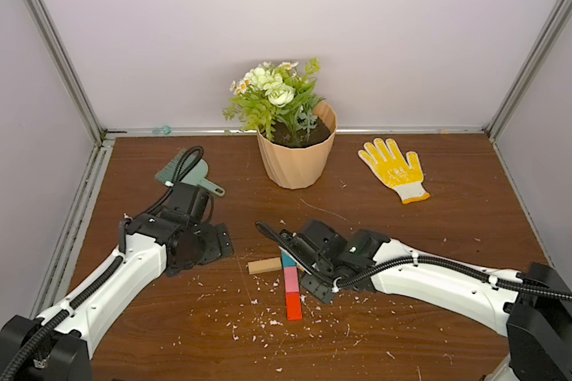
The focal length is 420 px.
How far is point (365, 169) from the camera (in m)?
1.141
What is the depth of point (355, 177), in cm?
113.3
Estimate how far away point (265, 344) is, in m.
0.848
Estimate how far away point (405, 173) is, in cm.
113.1
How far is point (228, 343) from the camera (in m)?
0.856
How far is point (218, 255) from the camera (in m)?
0.774
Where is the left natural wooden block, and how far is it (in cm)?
(253, 266), 94.5 cm
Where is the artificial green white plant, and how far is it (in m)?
(285, 106), 0.875 m
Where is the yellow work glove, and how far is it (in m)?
(405, 176), 1.122 m
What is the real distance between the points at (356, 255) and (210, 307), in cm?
43.3
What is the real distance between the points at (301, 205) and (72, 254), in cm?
57.9
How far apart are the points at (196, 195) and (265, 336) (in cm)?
36.1
